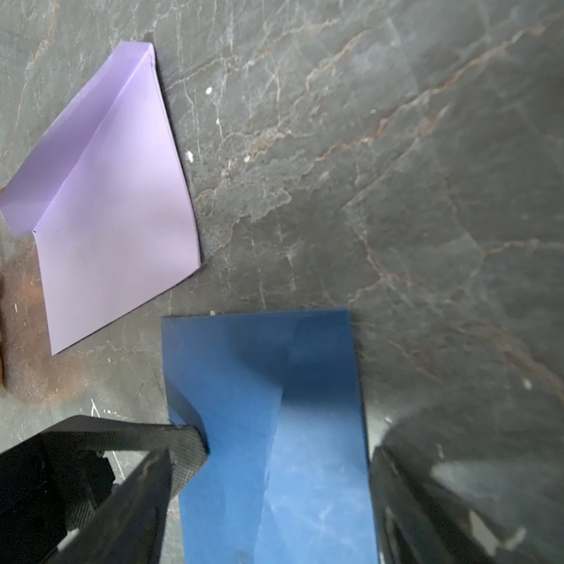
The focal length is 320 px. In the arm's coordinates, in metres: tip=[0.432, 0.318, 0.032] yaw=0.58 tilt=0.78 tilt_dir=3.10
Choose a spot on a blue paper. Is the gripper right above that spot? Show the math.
Blue paper: pixel (259, 372)
Spot straight below the gripper: (309, 439)
Gap right in the picture ≈ -0.022 m
Gap up in the picture ≈ 0.017 m
Picture right, in the arm's axes = (cos(yaw), sin(yaw)) = (cos(0.58), sin(0.58)) = (0.836, 0.548)
Picture up, in the arm's axes = (-sin(yaw), cos(yaw)) = (-0.548, 0.836)
Move = gap right · picture right + gap up · picture up = -0.022 · (0.836, 0.548) + 0.017 · (-0.548, 0.836) = (-0.028, 0.002) m
Target = tip + move = (0.432, 0.318) + (-0.028, 0.002) = (0.404, 0.320) m
Distance to move = √((-0.028)² + 0.002²) = 0.028 m
Lined up (within 0.02 m)? 0.028 ≥ 0.02, so no
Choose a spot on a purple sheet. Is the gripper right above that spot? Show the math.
Purple sheet: pixel (96, 192)
Spot straight below the gripper: (309, 439)
Gap right in the picture ≈ -0.161 m
Gap up in the picture ≈ 0.099 m
Picture right, in the arm's axes = (cos(yaw), sin(yaw)) = (cos(0.58), sin(0.58)) = (0.836, 0.548)
Picture up, in the arm's axes = (-sin(yaw), cos(yaw)) = (-0.548, 0.836)
Move = gap right · picture right + gap up · picture up = -0.161 · (0.836, 0.548) + 0.099 · (-0.548, 0.836) = (-0.189, -0.005) m
Target = tip + move = (0.432, 0.318) + (-0.189, -0.005) = (0.243, 0.313) m
Distance to move = √((-0.189)² + (-0.005)²) = 0.189 m
Lined up (within 0.02 m)? 0.189 ≥ 0.02, so no
